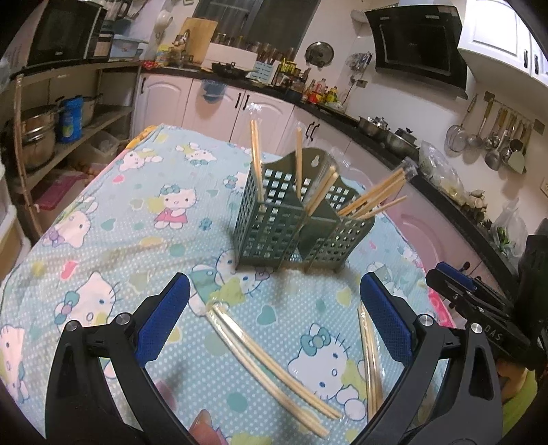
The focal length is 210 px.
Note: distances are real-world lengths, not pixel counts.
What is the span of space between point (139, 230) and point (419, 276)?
55.6cm

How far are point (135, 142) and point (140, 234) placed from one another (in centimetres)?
32.9

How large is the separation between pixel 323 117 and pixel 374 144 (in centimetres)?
49.8

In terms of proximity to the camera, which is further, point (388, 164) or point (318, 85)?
point (318, 85)

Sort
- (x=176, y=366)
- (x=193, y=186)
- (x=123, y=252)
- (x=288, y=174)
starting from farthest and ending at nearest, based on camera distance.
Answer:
(x=193, y=186)
(x=288, y=174)
(x=123, y=252)
(x=176, y=366)

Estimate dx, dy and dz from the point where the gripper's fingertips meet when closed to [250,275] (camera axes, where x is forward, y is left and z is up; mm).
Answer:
(138, 30, -40)

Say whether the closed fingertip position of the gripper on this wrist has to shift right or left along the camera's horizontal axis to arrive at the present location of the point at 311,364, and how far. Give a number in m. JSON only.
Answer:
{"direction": "right", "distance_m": 0.043}

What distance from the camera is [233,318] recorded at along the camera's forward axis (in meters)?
0.21

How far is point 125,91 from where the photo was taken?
3.429 feet

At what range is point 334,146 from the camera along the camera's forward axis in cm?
103.6

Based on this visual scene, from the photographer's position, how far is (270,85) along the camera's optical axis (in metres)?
1.70

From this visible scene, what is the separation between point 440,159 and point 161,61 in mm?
2131

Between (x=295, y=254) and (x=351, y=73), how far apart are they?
84.54 inches

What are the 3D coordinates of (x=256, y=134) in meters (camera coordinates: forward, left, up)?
(0.253, 0.022, 0.107)

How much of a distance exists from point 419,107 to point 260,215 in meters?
1.47

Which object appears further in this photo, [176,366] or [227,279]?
[227,279]

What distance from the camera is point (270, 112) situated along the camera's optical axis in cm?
150.2

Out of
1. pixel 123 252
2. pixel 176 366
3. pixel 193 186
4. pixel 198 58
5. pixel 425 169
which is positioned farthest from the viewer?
pixel 198 58

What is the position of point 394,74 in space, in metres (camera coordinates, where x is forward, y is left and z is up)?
(1.126, -0.915, 1.095)

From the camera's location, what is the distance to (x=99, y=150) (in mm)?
843

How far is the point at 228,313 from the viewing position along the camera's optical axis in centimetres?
21.6

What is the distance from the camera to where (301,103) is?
4.627 feet

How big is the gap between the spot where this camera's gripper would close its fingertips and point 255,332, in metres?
0.12

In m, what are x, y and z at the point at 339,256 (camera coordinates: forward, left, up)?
(0.314, -0.103, -0.060)

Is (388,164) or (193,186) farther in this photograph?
(388,164)

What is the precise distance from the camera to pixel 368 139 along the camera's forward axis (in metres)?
0.80

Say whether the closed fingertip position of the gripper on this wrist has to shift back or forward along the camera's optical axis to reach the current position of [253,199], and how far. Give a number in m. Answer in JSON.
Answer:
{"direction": "forward", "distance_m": 0.094}
